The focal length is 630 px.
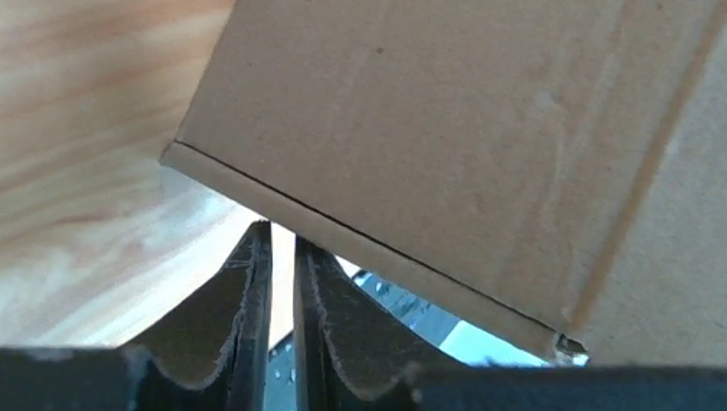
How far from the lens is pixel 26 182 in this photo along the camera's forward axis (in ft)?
0.360

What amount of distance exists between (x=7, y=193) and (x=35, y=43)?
0.028 metres

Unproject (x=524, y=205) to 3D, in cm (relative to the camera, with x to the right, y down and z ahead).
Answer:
(3.1, 0.0, 12.5)

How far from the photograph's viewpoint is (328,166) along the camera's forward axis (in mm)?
131

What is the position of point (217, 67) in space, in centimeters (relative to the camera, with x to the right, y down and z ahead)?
(-3.3, -3.1, 13.7)

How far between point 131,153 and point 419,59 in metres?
0.064

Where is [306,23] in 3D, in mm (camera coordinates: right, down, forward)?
(-13, -40, 134)

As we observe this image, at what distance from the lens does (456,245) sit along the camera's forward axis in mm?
127

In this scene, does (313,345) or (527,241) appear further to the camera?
(527,241)

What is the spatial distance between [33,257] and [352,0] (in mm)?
85

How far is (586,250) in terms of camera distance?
12.3 centimetres

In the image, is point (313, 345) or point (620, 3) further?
point (620, 3)

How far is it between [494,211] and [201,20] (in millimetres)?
74

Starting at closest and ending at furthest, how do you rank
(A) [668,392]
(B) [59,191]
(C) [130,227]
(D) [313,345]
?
(A) [668,392] < (D) [313,345] < (B) [59,191] < (C) [130,227]

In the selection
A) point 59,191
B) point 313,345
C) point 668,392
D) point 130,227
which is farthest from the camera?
point 130,227

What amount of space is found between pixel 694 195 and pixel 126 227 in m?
0.115

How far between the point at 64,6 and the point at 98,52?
1.2 centimetres

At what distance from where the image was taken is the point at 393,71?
0.427 feet

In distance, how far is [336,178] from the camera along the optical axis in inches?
5.15

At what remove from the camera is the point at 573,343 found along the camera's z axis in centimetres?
12.2

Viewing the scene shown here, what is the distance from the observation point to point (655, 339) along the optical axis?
0.120m

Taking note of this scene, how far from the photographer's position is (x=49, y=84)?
0.347ft
